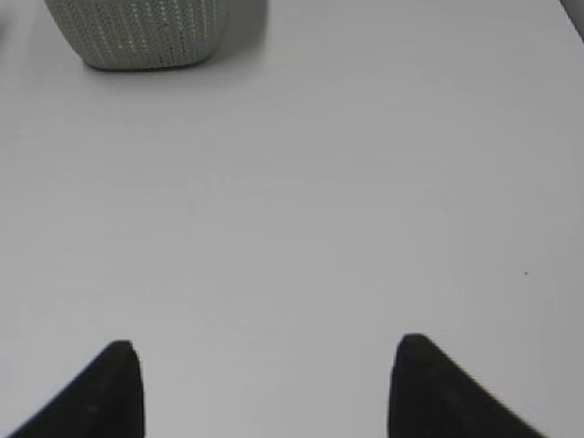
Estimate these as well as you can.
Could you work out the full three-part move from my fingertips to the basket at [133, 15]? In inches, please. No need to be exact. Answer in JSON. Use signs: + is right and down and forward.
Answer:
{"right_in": -4, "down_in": -1, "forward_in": 17}
